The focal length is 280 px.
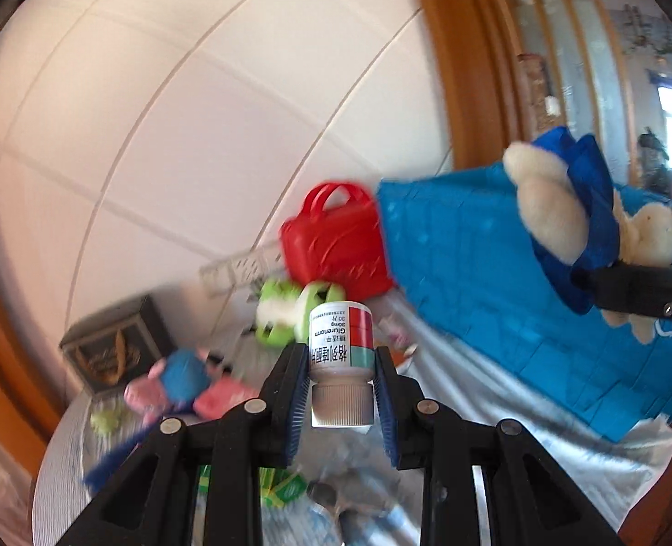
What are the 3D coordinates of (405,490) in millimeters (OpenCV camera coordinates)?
(89, 277, 272)

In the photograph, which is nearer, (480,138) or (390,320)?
(390,320)

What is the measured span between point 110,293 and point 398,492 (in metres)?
0.733

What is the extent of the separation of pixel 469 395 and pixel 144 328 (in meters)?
0.637

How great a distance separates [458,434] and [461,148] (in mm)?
931

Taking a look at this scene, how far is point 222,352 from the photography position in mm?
608

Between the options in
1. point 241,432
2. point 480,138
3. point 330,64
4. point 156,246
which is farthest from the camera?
point 480,138

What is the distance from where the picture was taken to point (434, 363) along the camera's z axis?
0.463 metres

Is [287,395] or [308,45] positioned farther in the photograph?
[308,45]

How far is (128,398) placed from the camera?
36.8 cm

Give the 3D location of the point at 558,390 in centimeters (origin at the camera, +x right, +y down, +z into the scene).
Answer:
(29.4, 15.2, 25.9)

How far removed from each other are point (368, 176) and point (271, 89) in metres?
0.373

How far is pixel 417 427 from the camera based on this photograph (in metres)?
0.074

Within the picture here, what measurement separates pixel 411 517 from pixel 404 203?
0.456 meters

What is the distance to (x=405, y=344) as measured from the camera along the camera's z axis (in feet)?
1.684

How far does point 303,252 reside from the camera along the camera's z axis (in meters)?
0.589

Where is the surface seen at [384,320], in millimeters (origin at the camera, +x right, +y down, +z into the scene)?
(106, 103, 598)

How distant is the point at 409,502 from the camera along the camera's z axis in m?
0.255

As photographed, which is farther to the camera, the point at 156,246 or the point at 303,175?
the point at 303,175

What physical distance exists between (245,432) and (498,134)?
1.077 m

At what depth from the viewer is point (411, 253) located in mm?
472

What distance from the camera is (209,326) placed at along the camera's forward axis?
2.267 ft

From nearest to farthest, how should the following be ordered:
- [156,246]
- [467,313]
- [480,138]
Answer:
[467,313] → [156,246] → [480,138]
